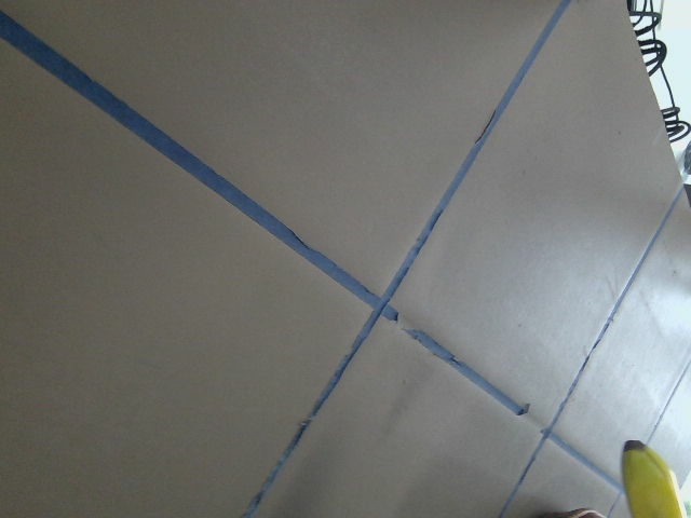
Please report the distance between the lens and the spot at pixel (51,307). Report lengths in inches. Use a full sentence.
Answer: The camera sees the spot at pixel (51,307) at a depth of 10.4 inches.
Please compute the straight-line distance between the spot at pixel (28,455) and the spot at pixel (261,178). Report lengths in inches. Use a full sentence.
Answer: The distance separating the spot at pixel (28,455) and the spot at pixel (261,178) is roughly 8.1 inches.
Any idea how far the spot at pixel (572,264) is from the spot at pixel (275,153), in inches? Use a full sentence.
Answer: Measured point to point, the spot at pixel (572,264) and the spot at pixel (275,153) are 16.2 inches apart.
